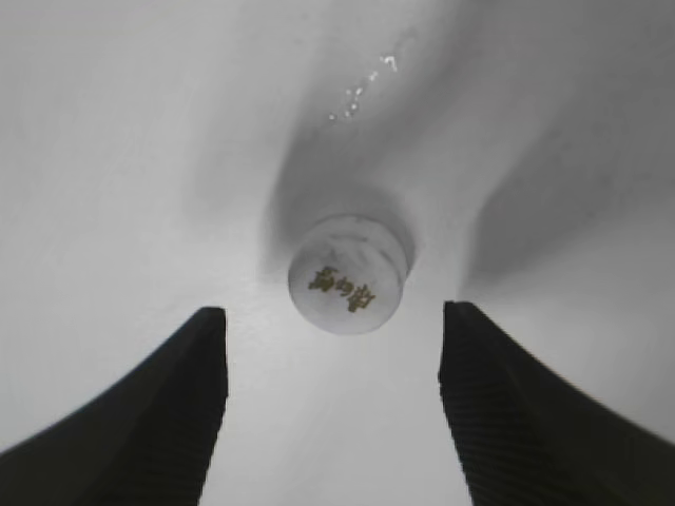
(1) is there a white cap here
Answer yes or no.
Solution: yes
